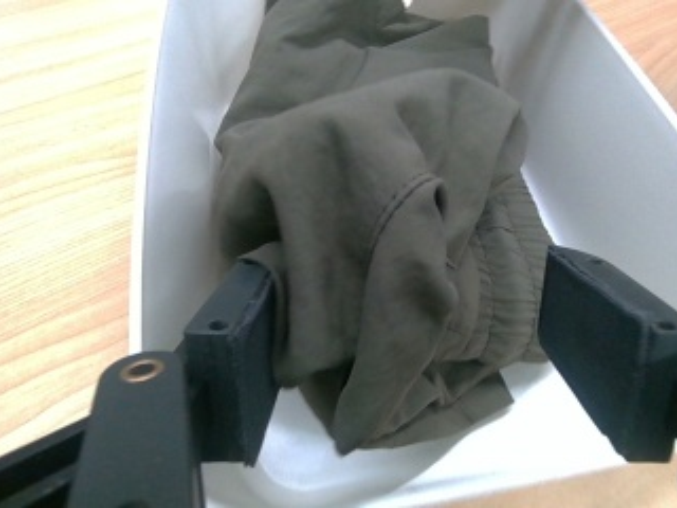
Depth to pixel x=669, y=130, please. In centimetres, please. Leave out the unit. 17.7
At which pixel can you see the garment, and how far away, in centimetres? x=396, y=212, 9.4 cm
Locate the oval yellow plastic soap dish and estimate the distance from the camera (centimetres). not visible
